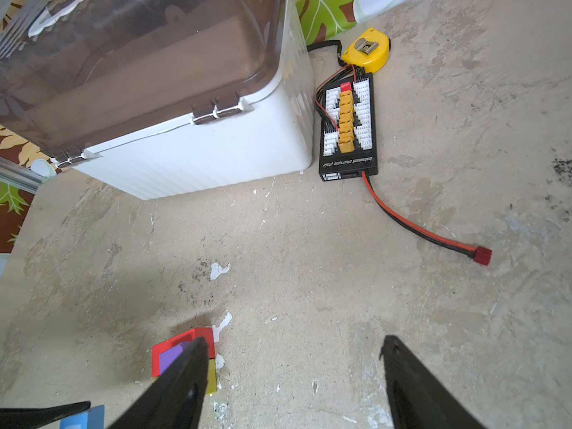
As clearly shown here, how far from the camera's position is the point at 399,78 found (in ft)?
1.031

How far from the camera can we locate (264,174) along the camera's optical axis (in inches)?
12.73

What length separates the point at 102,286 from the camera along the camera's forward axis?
1.302 feet

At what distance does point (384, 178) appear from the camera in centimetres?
27.2

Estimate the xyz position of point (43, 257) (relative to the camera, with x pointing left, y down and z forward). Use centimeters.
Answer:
(48.5, 8.1, 50.1)

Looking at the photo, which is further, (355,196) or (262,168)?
(262,168)

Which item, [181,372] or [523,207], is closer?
[181,372]

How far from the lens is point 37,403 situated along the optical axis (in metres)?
0.361

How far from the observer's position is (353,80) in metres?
0.321

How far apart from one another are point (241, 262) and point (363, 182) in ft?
0.574

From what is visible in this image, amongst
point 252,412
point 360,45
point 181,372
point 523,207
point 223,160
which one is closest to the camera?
point 181,372

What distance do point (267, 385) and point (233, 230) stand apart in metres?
0.174

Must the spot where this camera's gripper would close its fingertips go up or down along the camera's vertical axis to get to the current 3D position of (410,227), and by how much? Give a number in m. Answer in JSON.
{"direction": "up", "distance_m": 0.037}

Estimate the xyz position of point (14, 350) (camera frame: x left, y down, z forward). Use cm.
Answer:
(46.3, 21.7, 42.8)

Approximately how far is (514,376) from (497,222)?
4.54 inches

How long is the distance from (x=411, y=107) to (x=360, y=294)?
0.720ft

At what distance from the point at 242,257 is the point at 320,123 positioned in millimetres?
200

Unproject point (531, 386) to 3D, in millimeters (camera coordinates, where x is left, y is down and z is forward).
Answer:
(-178, 117, 169)

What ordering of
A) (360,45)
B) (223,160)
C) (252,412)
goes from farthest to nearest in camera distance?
1. (360,45)
2. (223,160)
3. (252,412)

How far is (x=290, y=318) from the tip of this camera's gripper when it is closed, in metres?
0.171

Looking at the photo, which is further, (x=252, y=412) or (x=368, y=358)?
(x=252, y=412)

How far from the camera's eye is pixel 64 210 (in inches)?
21.30

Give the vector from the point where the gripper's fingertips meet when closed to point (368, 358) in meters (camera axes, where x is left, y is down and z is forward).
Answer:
(-0.073, 0.072, 0.121)

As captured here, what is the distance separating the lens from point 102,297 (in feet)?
1.274

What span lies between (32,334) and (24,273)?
0.508 ft

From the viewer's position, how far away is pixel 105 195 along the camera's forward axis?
498 millimetres

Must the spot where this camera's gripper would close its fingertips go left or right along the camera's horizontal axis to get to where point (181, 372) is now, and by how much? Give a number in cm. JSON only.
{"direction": "left", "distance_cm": 3.4}
